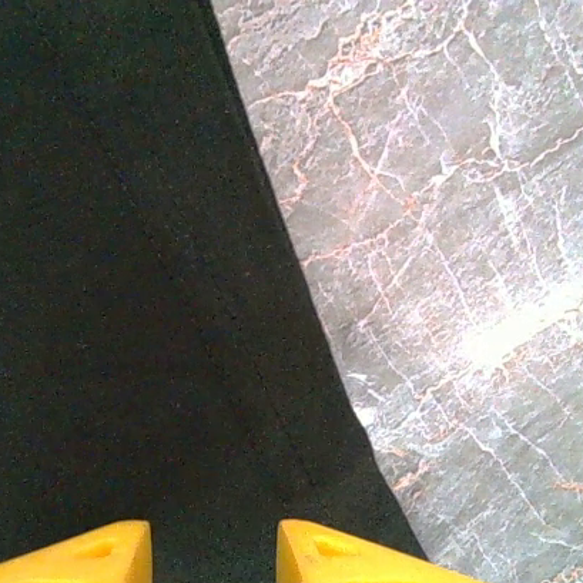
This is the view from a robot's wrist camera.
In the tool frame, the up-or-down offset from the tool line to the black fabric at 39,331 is 1 inch up.
